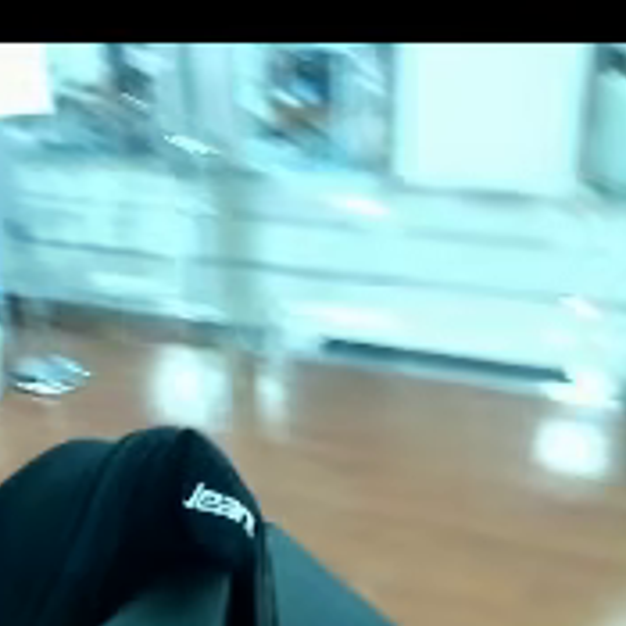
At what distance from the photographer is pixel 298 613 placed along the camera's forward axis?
0.140m

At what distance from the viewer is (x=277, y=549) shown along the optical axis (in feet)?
0.566

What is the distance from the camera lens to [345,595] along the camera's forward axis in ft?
0.481

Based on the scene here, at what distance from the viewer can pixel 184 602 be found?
0.460 feet
